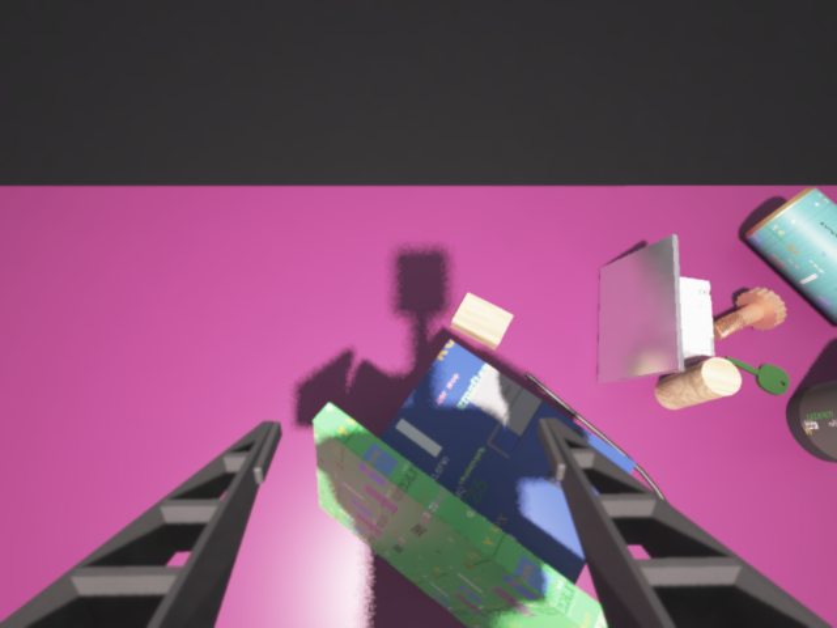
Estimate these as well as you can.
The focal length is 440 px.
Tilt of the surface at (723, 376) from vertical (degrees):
90
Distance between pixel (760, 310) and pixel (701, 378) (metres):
0.13
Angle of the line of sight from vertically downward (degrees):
21
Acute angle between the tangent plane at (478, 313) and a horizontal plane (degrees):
0
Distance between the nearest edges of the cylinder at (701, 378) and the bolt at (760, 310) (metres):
0.05
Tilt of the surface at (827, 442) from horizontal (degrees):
90
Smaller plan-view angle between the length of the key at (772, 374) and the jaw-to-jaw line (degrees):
30
